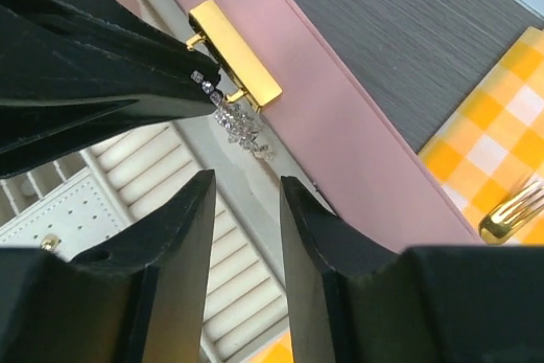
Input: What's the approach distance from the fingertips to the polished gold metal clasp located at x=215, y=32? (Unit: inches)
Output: 0.2 in
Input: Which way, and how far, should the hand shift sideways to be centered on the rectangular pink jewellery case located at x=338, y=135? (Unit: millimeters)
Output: 25 mm right
